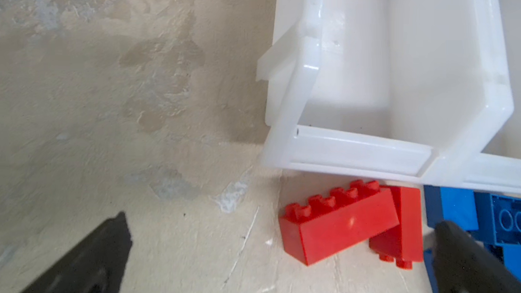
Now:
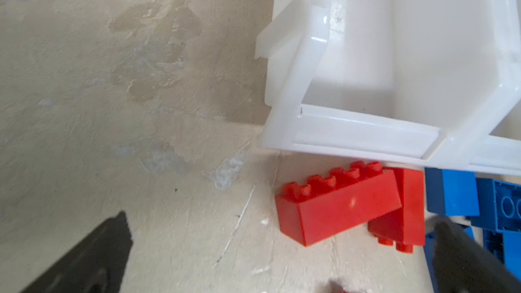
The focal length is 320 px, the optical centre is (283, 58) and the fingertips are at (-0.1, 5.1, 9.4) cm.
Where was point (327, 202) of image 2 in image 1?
[327, 222]
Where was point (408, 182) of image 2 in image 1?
[406, 200]
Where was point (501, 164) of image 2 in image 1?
[496, 181]
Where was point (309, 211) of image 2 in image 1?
[310, 230]
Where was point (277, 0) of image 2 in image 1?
[277, 26]
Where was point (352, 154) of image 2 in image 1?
[349, 173]
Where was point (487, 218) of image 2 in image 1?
[486, 232]
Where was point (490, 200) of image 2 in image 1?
[488, 214]
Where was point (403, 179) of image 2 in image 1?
[400, 197]
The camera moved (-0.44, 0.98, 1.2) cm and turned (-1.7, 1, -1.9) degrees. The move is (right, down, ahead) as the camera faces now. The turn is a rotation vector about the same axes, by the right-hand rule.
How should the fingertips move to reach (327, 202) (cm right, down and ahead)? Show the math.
Match in image 1: (327, 222)
Lens distortion: small, but non-square pixels can throw off triangulation
Depth ≈ 16.5 cm
Right of the camera ≈ 2.3 cm
Down from the camera ≈ 7.0 cm
From the fingertips = (right, down, depth) − fingertips = (2.3, 7.0, 16.5) − (-0.1, 5.1, 9.4) = (2.4, 1.9, 7.1) cm
Would closing now pinch that exact spot? no
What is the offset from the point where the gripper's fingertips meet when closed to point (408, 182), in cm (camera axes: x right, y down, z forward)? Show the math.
Match in image 1: (406, 200)
Lens distortion: small
With the camera's turn undone = (406, 200) rotated by (1.7, -1, 1.9) degrees = (394, 192)
Parallax in x = 394 − 408 = -14 px
Pixels from centre = 394 − 283 = 111 px
Depth = (focal length × move right − pixels from centre × move ahead) ÷ parallax = (320 × (-0.44) − 111 × 1.2) ÷ (-14) = (-140.8 − 133.2) ÷ (-14) = -274 ÷ (-14) = 19.6 cm
Right of the camera ≈ 7.7 cm
Down from the camera ≈ 7.2 cm
From the fingertips = (right, down, depth) − fingertips = (7.7, 7.2, 19.6) − (-0.1, 5.1, 9.4) = (7.8, 2.1, 10.2) cm
Would closing now pinch that exact spot? no
